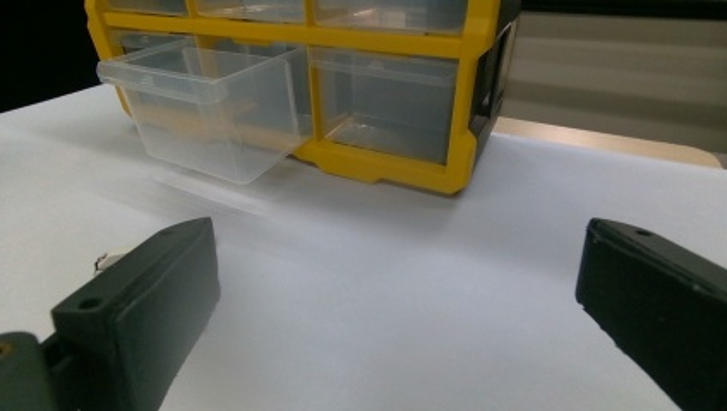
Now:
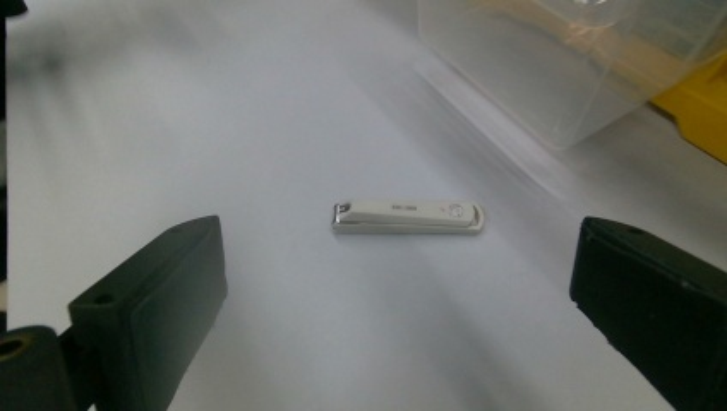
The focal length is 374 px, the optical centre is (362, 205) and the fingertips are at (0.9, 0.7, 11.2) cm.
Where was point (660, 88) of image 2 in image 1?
[292, 147]
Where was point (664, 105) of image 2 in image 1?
[304, 157]
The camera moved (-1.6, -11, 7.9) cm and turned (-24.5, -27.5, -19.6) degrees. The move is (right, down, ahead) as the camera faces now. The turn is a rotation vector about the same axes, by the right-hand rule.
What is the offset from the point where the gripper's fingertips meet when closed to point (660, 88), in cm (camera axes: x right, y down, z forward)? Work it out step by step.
Same point in image 1: (292, 147)
Lens distortion: small
Corrected for the turn = (292, 147) rotated by (24.5, 27.5, 19.6) degrees = (543, -39)
Parallax in y = -39 - 88 = -127 px
Pixels from centre = -39 - 205 = -244 px
Depth = (focal length * move down - pixels from centre * move ahead) / parallax = (374 * (-11) - (-244) * 7.9) / (-127) = (-4114 - (-1927.6)) / (-127) = -2186.4 / (-127) = 17.2 cm
Right of the camera ~ 13.9 cm
Down from the camera ~ -5.4 cm
From the fingertips = (right, down, depth) - fingertips = (13.9, -5.4, 17.2) - (0.9, 0.7, 11.2) = (13.0, -6.1, 6.0) cm
Between the fingers? no
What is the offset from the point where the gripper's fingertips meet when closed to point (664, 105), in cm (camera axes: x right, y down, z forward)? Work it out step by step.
Same point in image 1: (304, 157)
Lens distortion: small
Corrected for the turn = (304, 157) rotated by (24.5, 27.5, 19.6) degrees = (552, -22)
Parallax in y = -22 - 105 = -127 px
Pixels from centre = -22 - 205 = -227 px
Depth = (focal length * move down - pixels from centre * move ahead) / parallax = (374 * (-11) - (-227) * 7.9) / (-127) = (-4114 - (-1793.3)) / (-127) = -2320.7 / (-127) = 18.3 cm
Right of the camera = (x - centre x) * depth / focal length = (664 - 362) * 18.3 / 374 = 14.8 cm
Down from the camera = (y - centre y) * depth / focal length = (105 - 205) * 18.3 / 374 = -4.9 cm
From the fingertips = (right, down, depth) - fingertips = (14.8, -4.9, 18.3) - (0.9, 0.7, 11.2) = (13.9, -5.6, 7.1) cm
Between the fingers? no
